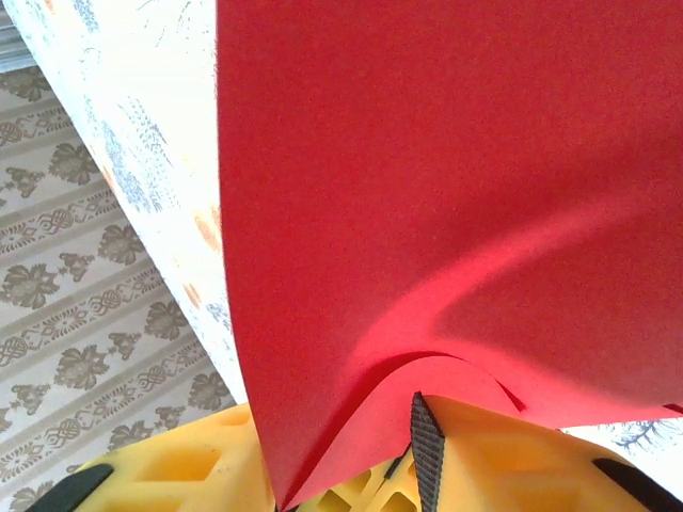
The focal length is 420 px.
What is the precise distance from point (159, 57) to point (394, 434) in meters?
0.20

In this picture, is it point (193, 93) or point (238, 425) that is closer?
point (238, 425)

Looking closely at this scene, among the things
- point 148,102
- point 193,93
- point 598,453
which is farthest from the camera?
point 148,102

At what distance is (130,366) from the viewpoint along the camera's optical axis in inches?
25.75

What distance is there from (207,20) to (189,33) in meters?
0.02

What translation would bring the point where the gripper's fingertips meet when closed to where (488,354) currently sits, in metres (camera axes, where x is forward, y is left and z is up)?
(0.002, -0.032, 0.013)

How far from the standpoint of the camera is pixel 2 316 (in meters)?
0.58

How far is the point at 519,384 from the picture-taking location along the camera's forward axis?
0.327ft

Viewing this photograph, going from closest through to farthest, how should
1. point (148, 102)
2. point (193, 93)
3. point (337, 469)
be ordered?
point (337, 469) → point (193, 93) → point (148, 102)

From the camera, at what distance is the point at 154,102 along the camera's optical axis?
0.798 feet

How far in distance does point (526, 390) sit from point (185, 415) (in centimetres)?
70.4

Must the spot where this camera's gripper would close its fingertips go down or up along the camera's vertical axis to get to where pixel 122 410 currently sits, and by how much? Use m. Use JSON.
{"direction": "down", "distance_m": 0.205}

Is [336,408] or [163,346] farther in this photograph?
[163,346]

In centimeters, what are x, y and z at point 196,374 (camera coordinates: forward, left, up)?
(70.6, 25.2, -20.3)

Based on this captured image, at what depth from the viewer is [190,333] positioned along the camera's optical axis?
27.88 inches

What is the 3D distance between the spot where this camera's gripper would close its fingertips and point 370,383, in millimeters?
13

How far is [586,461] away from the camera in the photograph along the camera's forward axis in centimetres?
6.2

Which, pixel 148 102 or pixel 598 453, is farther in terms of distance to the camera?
pixel 148 102

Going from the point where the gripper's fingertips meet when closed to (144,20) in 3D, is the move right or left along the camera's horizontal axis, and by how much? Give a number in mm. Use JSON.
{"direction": "left", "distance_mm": 96}

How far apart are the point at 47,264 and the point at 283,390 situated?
69.2cm

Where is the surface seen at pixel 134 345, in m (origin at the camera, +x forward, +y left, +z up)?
(0.661, 0.335, -0.143)

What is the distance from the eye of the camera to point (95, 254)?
645mm

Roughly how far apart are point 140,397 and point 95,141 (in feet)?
1.31

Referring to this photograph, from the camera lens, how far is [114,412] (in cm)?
63.6

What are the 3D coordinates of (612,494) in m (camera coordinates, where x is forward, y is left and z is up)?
(0.054, -0.035, -0.032)

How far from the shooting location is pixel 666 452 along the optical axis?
0.09 m

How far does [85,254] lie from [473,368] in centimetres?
69.1
